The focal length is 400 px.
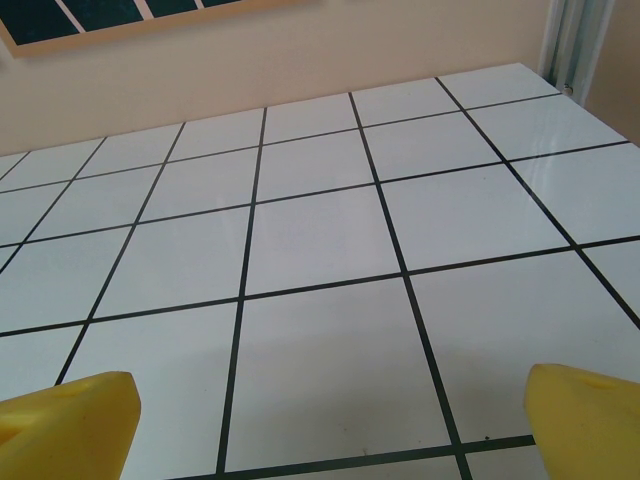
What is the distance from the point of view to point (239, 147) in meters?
0.396

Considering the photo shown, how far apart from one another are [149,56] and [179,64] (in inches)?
1.25

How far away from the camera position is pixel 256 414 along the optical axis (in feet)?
0.603

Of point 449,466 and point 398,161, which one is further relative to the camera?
point 398,161

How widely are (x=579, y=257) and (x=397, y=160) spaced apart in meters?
0.157

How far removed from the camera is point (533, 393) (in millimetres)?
89

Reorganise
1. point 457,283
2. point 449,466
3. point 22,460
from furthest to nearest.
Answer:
1. point 457,283
2. point 449,466
3. point 22,460

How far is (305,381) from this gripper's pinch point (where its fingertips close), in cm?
10.5

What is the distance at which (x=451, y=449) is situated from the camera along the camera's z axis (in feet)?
0.522

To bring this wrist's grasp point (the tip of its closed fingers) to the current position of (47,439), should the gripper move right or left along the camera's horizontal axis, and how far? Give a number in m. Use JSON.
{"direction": "left", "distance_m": 0.048}

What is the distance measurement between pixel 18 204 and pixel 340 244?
334 millimetres

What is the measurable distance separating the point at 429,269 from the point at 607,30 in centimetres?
35.2

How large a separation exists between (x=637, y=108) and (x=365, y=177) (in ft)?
0.880

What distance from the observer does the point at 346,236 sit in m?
0.269

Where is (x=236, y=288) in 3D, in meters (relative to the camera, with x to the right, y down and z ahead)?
(-0.052, 0.028, 0.248)

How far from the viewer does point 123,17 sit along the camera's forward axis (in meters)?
0.400

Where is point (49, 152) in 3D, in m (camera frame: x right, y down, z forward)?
(-0.327, -0.111, 0.473)

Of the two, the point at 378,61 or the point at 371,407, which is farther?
the point at 378,61

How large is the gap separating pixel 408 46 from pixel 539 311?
34.4 cm

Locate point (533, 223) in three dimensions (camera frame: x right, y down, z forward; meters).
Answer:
(0.136, -0.013, 0.249)

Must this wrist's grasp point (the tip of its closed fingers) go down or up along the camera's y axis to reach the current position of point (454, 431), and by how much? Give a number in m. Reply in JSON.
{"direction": "down", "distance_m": 0.044}

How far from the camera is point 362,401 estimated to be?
0.181m

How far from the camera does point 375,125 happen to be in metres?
0.384

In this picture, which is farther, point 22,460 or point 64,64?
point 64,64

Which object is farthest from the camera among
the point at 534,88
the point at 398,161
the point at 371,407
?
the point at 534,88

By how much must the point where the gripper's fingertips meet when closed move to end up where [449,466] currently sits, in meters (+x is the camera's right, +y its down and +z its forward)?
(0.049, 0.053, 0.062)

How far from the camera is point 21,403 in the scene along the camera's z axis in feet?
0.244
